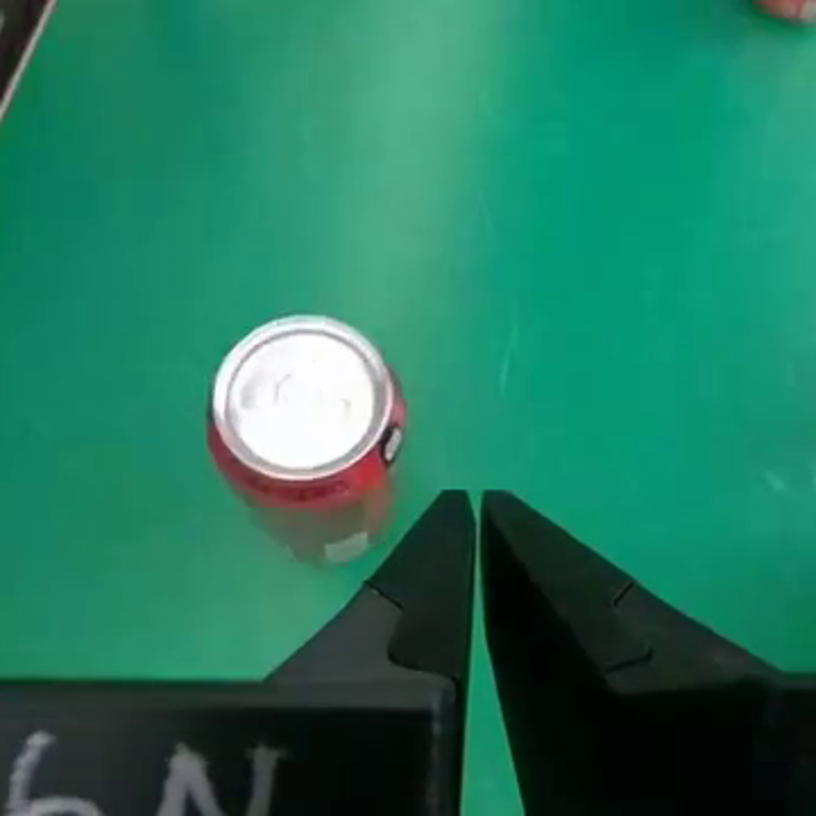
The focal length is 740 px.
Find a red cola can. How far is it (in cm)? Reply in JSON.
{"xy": [309, 406], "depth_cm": 22.5}
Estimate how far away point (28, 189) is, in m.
0.395
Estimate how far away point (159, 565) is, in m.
0.323
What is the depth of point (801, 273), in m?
0.398
